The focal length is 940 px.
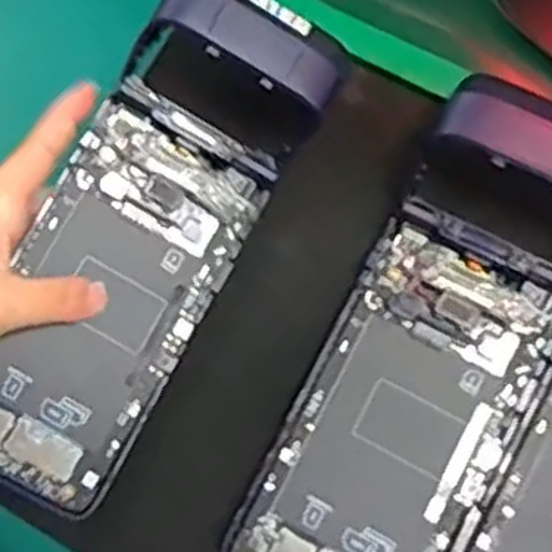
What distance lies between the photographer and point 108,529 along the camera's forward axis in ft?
1.254

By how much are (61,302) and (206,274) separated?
0.210 ft

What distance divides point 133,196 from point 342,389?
116mm

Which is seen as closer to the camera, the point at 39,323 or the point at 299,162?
the point at 39,323

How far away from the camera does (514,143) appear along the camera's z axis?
0.375 meters

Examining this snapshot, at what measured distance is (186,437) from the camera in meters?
0.394

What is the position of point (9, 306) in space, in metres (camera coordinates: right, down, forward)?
(-0.102, 0.012, 0.355)

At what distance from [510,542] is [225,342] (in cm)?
13.5

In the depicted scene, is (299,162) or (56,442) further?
(299,162)

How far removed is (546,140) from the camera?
1.234 ft

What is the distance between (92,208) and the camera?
383mm

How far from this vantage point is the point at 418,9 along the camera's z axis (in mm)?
426

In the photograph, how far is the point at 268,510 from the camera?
37.8 centimetres

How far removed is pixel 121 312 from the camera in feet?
1.261

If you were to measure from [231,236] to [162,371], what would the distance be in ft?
0.211

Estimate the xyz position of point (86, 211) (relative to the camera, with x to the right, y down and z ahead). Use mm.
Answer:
(-79, -27, 383)

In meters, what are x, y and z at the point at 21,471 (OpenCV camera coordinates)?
(-0.101, 0.078, 0.370)

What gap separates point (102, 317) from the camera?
381mm

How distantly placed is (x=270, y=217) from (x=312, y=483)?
11.2cm

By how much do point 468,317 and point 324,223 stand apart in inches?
2.92
